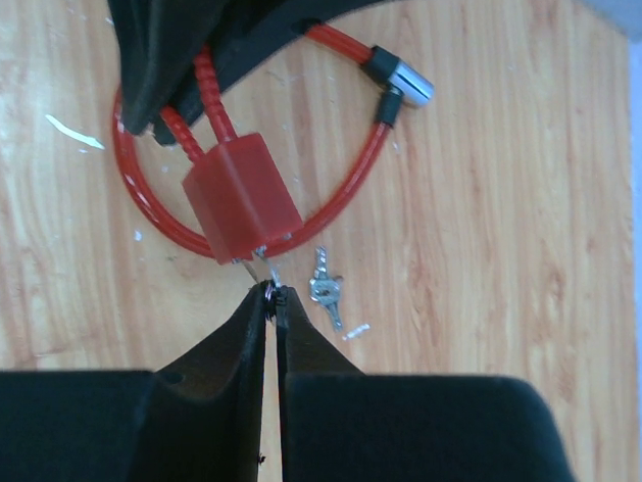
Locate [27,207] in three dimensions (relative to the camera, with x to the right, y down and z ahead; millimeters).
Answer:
(-172, -19, 245)

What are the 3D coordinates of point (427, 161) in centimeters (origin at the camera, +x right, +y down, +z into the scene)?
(9.2, -6.9, 39.1)

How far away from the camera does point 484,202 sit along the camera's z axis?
428 millimetres

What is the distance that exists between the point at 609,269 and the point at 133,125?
1.849 ft

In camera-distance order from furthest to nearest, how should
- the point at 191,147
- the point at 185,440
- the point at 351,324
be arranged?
1. the point at 351,324
2. the point at 191,147
3. the point at 185,440

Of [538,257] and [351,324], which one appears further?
[538,257]

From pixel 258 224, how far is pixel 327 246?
230mm

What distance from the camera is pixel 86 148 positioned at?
0.26 meters

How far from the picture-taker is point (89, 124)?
0.848 feet

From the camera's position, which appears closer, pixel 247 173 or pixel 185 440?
pixel 185 440

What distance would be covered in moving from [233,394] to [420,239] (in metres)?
0.34

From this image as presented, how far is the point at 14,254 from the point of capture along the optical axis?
24.3cm

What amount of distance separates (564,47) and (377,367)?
0.39 m

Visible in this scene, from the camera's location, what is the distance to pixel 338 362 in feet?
0.28

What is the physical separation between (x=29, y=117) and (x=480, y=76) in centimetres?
37.1

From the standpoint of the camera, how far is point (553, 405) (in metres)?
0.50

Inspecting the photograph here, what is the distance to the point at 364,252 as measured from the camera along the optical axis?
0.36 meters

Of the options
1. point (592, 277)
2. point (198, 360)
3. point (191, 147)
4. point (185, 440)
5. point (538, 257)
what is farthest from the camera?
point (592, 277)

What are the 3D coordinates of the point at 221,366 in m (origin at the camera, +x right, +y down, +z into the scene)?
(-0.018, 0.023, 0.080)

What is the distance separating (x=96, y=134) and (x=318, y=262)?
0.18 meters

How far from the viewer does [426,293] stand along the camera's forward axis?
398 mm

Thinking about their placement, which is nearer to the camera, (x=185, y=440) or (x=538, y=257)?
(x=185, y=440)

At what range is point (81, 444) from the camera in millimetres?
30
